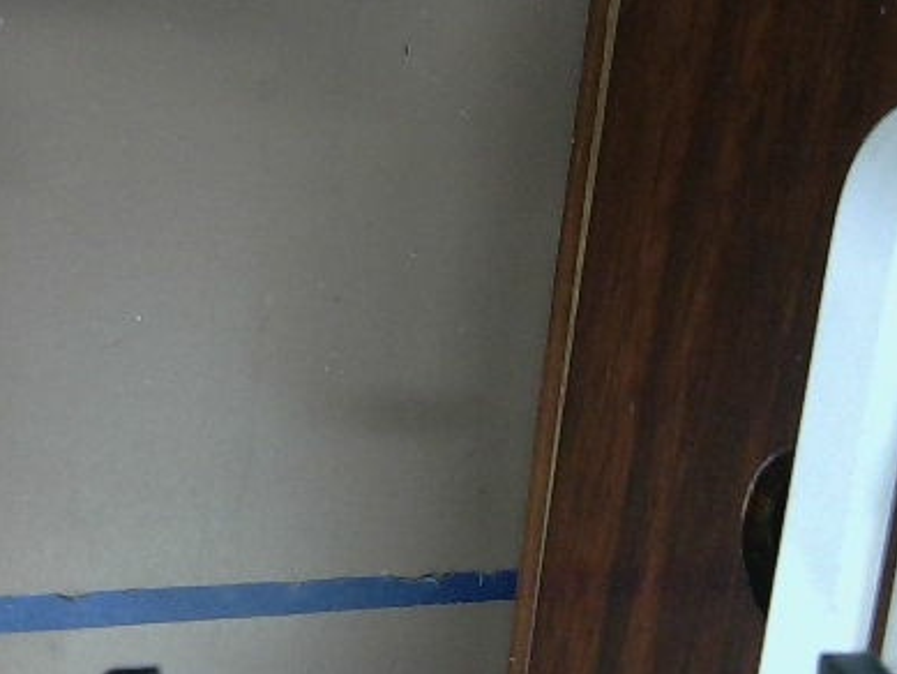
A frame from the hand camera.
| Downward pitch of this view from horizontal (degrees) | 64 deg |
